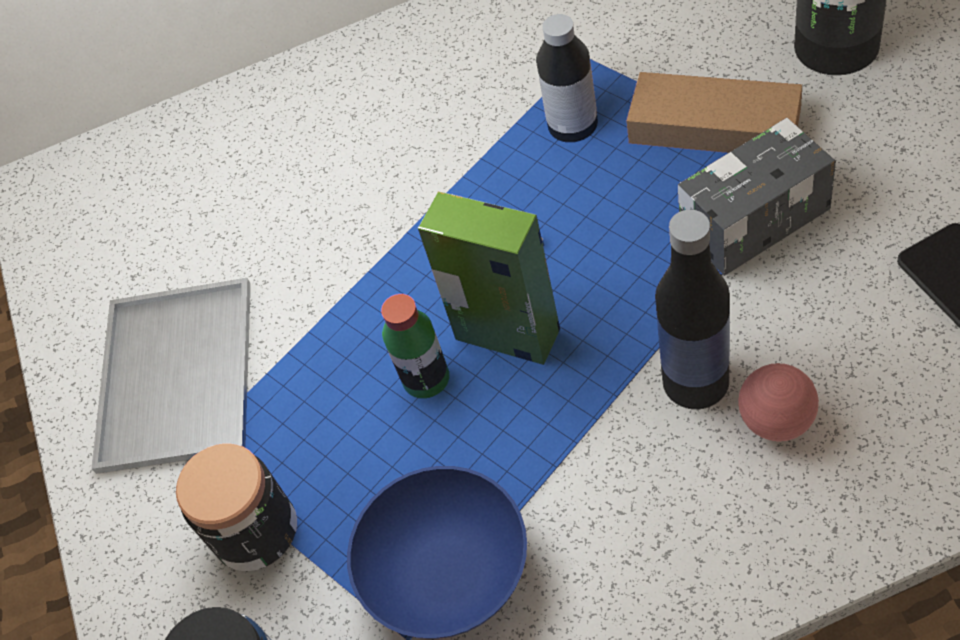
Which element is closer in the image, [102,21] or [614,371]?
[614,371]

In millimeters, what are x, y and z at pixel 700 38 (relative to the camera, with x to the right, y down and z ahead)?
(241, -307, 1349)

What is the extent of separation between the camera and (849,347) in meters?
1.111

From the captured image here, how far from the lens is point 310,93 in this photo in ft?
4.601

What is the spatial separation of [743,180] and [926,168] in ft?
0.671

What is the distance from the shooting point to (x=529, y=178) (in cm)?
127.8

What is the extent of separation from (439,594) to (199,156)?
60.1 cm

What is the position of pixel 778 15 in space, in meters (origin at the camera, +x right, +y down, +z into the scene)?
(0.326, -0.332, 1.349)

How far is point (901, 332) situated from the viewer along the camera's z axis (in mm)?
1111

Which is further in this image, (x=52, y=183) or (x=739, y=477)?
(x=52, y=183)

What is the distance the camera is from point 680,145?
126.1cm

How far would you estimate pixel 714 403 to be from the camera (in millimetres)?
1100

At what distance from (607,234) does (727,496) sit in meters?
0.302

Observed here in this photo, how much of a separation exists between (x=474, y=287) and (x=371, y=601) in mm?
281

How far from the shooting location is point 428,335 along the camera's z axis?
3.571ft

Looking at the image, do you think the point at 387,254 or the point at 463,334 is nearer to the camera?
the point at 463,334

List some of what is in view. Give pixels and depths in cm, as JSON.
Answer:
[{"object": "ball", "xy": [778, 402], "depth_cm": 102.3}, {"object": "bottle", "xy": [566, 81], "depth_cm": 122.0}]

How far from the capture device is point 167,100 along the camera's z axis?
1.435 meters
